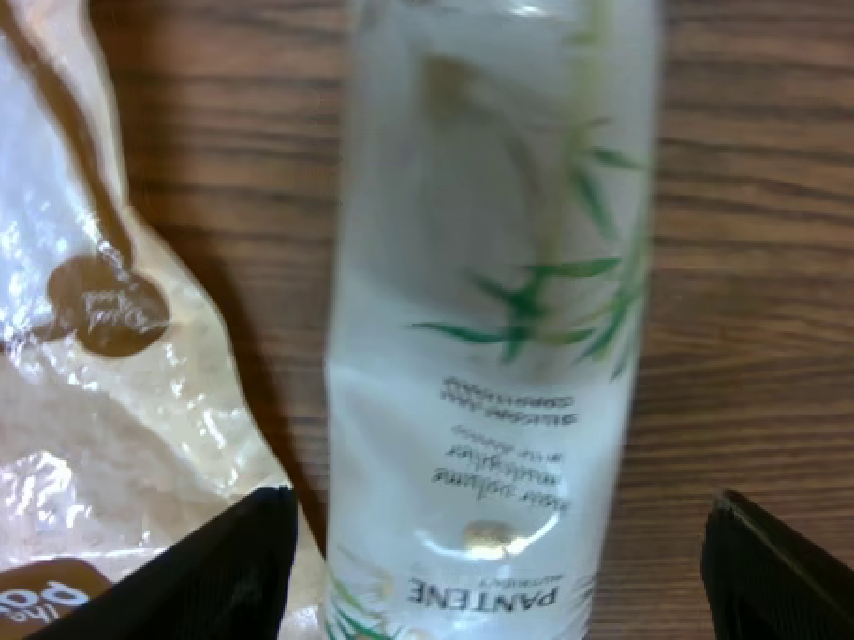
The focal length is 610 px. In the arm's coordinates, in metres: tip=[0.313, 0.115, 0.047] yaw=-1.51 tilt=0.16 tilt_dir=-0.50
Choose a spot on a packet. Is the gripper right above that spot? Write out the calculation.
Packet: pixel (83, 442)
Where the gripper would land: (485, 441)
Gap right in the picture ≈ -0.097 m
Gap up in the picture ≈ -0.015 m
Picture right, in the arm's axes = (cos(yaw), sin(yaw)) = (cos(-1.51), sin(-1.51)) = (0.061, -0.998)
Picture up, in the arm's axes = (-sin(yaw), cos(yaw)) = (0.998, 0.061)
Move = gap right · picture right + gap up · picture up = -0.097 · (0.061, -0.998) + (-0.015) · (0.998, 0.061) = (-0.021, 0.096) m
Goal = tip + move = (0.313, 0.115) + (-0.021, 0.096) = (0.292, 0.211) m
Distance to move = √((-0.021)² + 0.096²) = 0.098 m
Lined up (within 0.02 m)? 0.098 ≥ 0.02, so no
